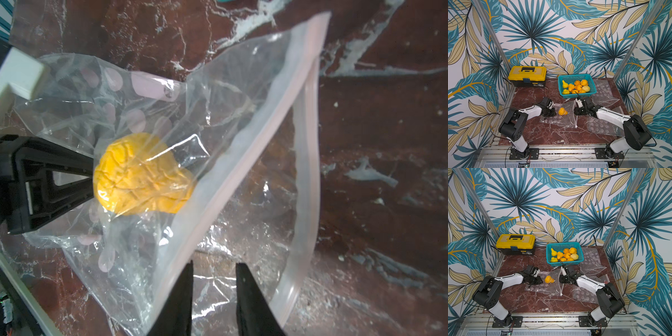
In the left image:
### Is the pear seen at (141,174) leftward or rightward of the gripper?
Left for the pear seen at (141,174).

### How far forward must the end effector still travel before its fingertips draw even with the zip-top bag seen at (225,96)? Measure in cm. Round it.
Something like 11 cm.

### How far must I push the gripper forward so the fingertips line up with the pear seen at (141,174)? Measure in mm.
The pear seen at (141,174): 61 mm.

